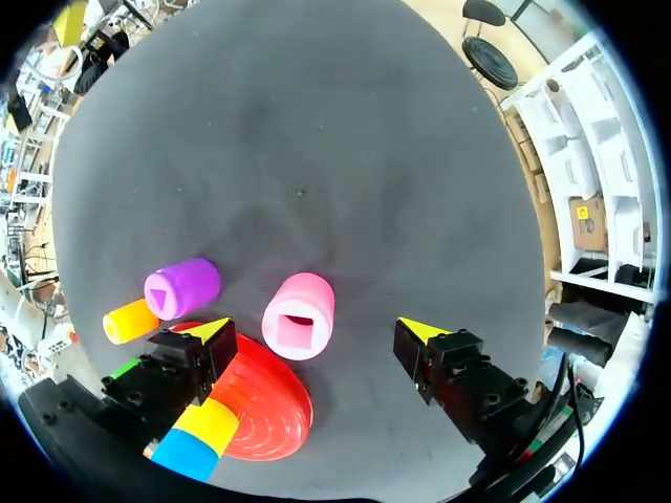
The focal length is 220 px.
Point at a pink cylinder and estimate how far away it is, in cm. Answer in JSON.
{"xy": [297, 325], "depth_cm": 10.2}
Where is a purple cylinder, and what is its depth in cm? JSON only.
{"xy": [182, 287], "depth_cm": 11.3}
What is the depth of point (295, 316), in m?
0.10
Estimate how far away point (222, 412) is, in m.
0.13
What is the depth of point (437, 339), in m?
0.07
